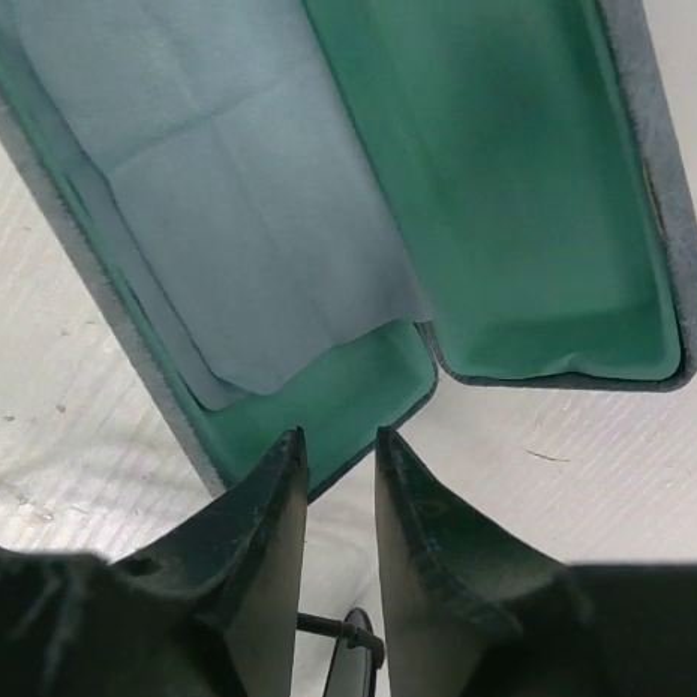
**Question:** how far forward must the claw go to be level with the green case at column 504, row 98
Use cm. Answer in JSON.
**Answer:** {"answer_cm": 4.3}

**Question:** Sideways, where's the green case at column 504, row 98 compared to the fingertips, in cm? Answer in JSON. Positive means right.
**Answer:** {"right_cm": 3.5}

